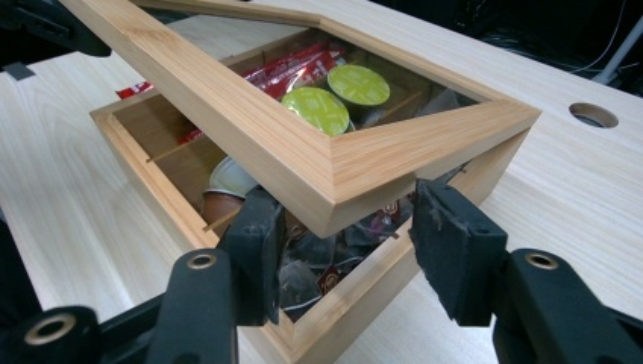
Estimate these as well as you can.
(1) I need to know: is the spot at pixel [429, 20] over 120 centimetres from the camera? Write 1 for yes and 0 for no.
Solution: 1
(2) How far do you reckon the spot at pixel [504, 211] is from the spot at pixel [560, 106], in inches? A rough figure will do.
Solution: 8
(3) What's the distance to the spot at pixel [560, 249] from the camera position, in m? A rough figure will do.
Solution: 0.25
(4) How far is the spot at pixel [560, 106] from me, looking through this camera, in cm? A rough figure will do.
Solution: 39
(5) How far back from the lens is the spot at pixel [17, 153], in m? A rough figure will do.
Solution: 0.31
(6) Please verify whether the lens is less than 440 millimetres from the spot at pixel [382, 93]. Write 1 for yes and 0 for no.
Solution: 1
